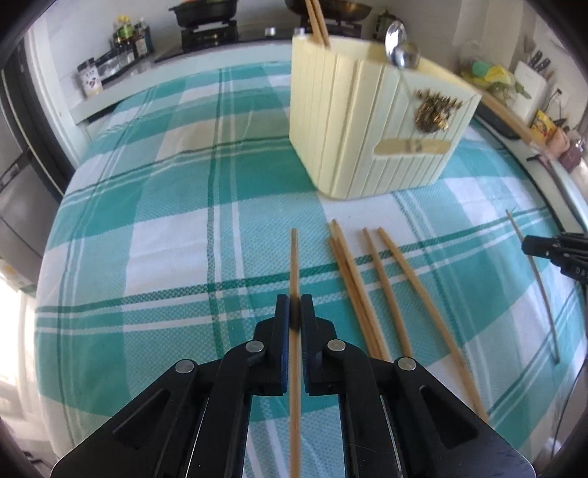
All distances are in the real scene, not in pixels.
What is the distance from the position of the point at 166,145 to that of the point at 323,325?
0.937 feet

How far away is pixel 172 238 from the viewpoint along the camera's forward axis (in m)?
0.174

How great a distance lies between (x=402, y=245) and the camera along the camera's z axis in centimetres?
17.8

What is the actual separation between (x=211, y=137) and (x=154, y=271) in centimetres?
18.0

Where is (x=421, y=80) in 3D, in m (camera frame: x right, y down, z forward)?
(0.085, -0.107, 0.102)

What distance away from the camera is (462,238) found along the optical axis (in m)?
0.186

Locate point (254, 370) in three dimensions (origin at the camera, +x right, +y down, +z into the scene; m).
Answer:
(-0.013, 0.044, 0.070)

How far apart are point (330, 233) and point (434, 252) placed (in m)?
0.099

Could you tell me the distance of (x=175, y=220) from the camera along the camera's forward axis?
184 mm

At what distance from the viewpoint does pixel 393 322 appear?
145 millimetres

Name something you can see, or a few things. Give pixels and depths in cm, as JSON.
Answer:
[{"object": "checked tablecloth", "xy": [176, 235], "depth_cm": 17.5}, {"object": "cream holder", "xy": [368, 121], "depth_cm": 13.1}]

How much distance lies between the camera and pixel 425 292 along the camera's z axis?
151mm

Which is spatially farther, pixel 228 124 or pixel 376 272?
pixel 228 124

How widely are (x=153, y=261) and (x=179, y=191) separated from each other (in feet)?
0.253

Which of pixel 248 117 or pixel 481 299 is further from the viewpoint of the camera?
pixel 248 117

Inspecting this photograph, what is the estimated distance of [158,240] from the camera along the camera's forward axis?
0.172 metres

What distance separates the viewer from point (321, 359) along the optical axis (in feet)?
0.237

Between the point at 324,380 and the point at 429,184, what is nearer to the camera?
the point at 324,380
